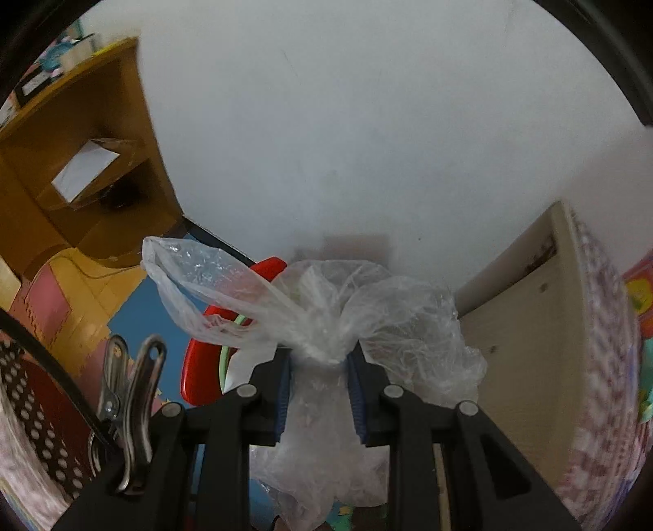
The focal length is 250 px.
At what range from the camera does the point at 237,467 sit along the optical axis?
46mm

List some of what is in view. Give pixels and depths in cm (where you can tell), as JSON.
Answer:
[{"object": "desk", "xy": [81, 122]}, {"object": "wall", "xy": [346, 122], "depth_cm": 28.3}, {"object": "clear plastic bag", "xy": [327, 322]}]

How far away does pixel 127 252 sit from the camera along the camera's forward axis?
763 millimetres

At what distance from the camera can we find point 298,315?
12.4 cm

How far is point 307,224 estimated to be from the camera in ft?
1.663

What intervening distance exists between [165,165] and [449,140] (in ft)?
2.497

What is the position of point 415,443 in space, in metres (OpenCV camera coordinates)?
(0.029, 0.048, 0.057)

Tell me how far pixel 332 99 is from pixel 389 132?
8.5 centimetres

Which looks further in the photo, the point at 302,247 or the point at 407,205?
the point at 302,247

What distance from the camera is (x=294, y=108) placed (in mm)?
300

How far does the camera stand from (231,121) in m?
0.373

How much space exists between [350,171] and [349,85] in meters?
0.135

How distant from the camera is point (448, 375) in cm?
13.9

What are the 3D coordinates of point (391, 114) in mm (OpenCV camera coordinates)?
(90, -197, 243)

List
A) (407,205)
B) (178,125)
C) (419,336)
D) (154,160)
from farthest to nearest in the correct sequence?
(154,160) → (178,125) → (407,205) → (419,336)

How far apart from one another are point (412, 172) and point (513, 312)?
238mm

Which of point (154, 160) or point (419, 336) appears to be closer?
point (419, 336)

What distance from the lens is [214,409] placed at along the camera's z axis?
6.6 cm
